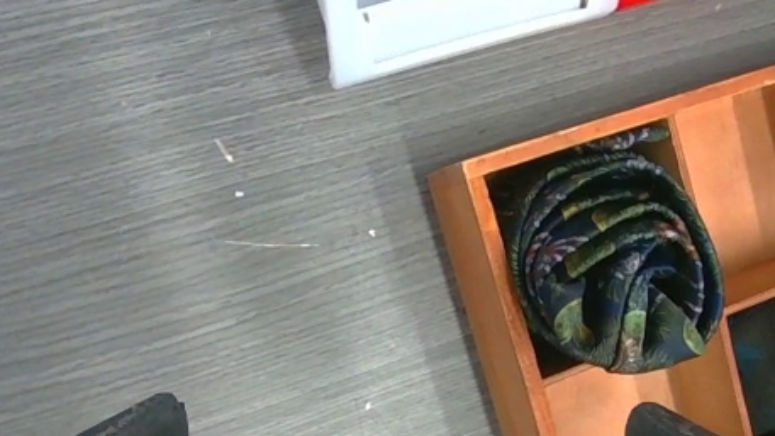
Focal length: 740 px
TCP approach distance the white bin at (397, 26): 166 mm
lateral correction for the white bin: 4 mm left
